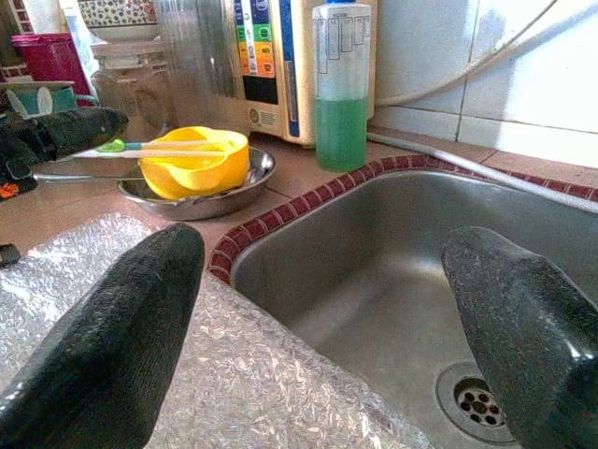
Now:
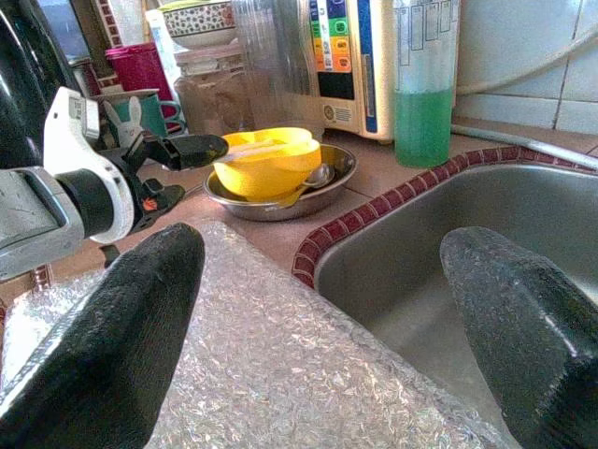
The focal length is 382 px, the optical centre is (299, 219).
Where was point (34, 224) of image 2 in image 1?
out of view
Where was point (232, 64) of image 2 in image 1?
[154, 61]
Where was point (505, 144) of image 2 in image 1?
[415, 152]
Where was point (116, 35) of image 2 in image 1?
[26, 21]
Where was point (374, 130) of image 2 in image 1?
[296, 134]
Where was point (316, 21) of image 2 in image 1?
[241, 26]
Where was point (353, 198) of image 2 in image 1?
[273, 198]
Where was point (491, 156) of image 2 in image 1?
[402, 163]
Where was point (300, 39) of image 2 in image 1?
[224, 42]
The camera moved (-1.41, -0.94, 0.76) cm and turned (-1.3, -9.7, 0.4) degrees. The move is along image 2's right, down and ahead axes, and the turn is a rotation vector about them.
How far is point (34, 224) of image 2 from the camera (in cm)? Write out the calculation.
Match in image 1: out of view, so can't triangulate
Estimated depth ≈ 22.5 cm
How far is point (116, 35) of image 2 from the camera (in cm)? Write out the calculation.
Match in image 1: (26, 21)
Lens distortion: small
Corrected for the turn = (26, 21) rotated by (1.3, 9.7, -0.4) degrees = (110, 31)
Parallax in x = 110 - 116 = -6 px, too small to triangulate
Estimated depth ≈ 83.7 cm
